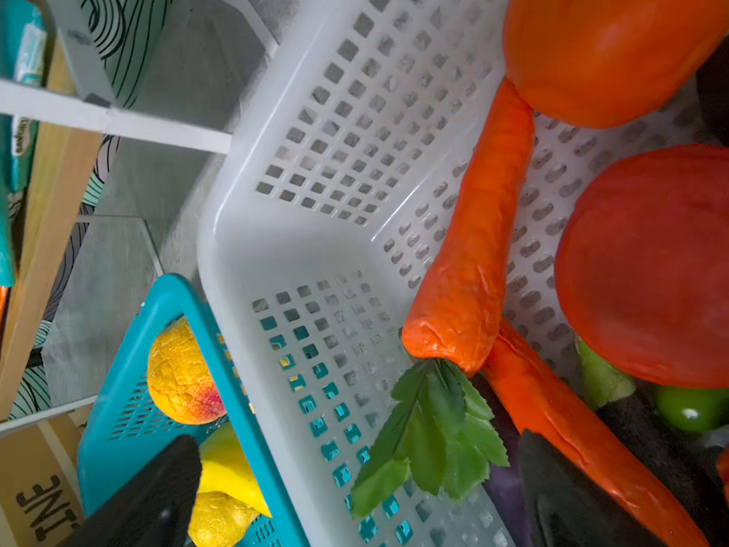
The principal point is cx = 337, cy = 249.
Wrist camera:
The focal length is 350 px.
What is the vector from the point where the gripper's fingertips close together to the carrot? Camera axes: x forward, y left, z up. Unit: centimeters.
(5.9, -5.1, 5.2)
